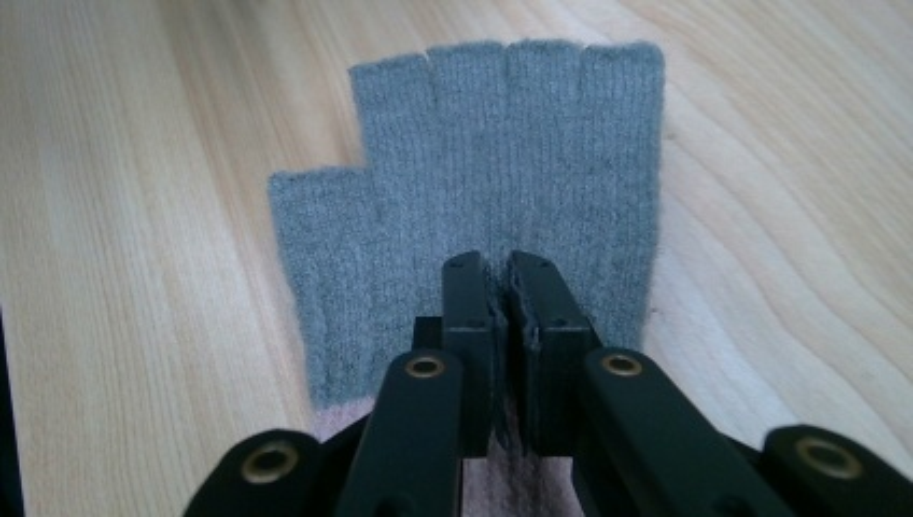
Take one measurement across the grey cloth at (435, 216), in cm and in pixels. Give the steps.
Real size ≈ 9.8 cm
Edge pixels: (281, 247), (655, 173)
Size in the image = sqrt((655 - 281)^2 + (247 - 173)^2) = 381 px
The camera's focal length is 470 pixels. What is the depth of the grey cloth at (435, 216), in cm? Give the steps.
Distance from the camera = focal length * real size / size in the image = 470 * 9.8 / 381 = 12.1 cm
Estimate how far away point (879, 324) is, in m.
0.14
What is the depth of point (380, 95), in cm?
12.7
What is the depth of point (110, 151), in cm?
17.9
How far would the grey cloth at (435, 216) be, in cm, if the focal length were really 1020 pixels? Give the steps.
Distance from the camera = focal length * real size / size in the image = 1020 * 9.8 / 381 = 26.2 cm
